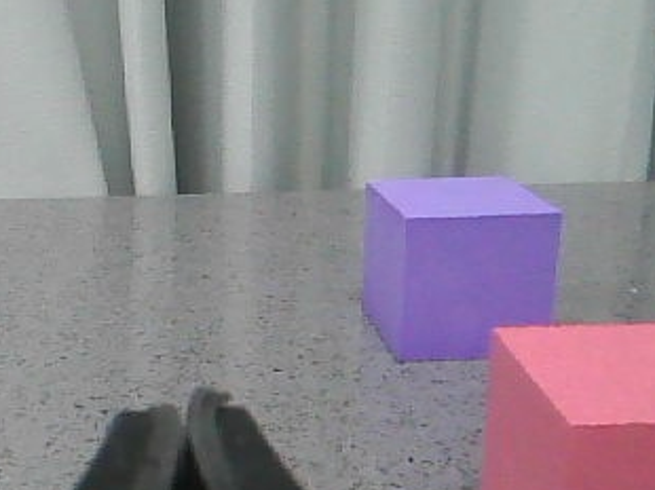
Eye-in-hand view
1. For a two-finger grasp, how wide is the purple block in mm?
81mm
2. What's the range from the camera to the purple block in mm?
397mm
